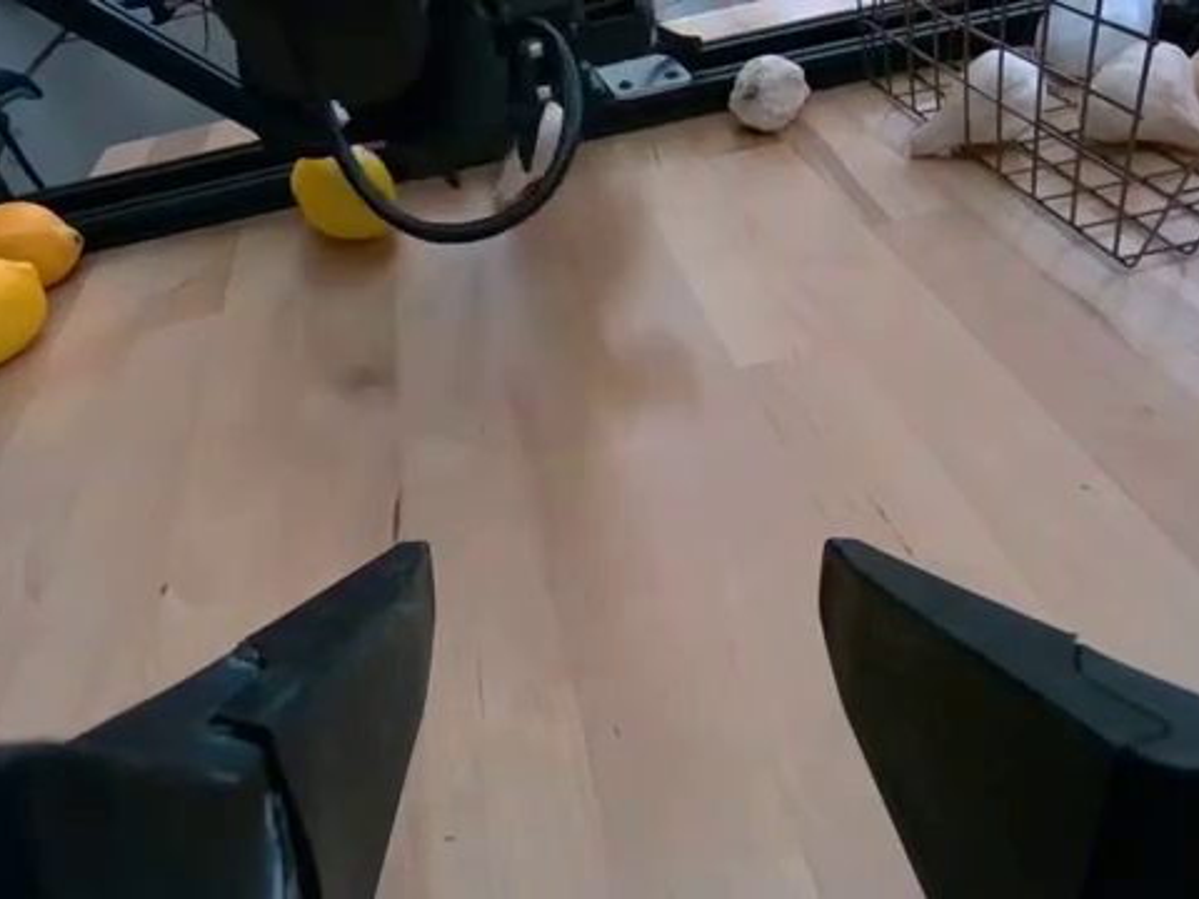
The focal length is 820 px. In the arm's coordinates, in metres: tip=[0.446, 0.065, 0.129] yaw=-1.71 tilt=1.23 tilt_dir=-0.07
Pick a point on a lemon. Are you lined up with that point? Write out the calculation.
Lemon: pixel (330, 203)
Going straight down, the gripper lands: below the picture
Gap right in the picture ~ -0.144 m
Gap up in the picture ~ 0.350 m
Picture right, in the arm's axes = (cos(yaw), sin(yaw)) = (cos(-1.71), sin(-1.71)) = (-0.139, -0.990)
Picture up, in the arm's axes = (-sin(yaw), cos(yaw)) = (0.990, -0.139)
Move = gap right * picture right + gap up * picture up = -0.144 * (-0.139, -0.990) + 0.350 * (0.990, -0.139) = (0.367, 0.094) m
Target = tip + move = (0.446, 0.065) + (0.367, 0.094) = (0.813, 0.159) m
Distance to move = sqrt(0.367**2 + 0.094**2) = 0.379 m
Lined up (within 0.02 m)? 0.379 >= 0.02, so no
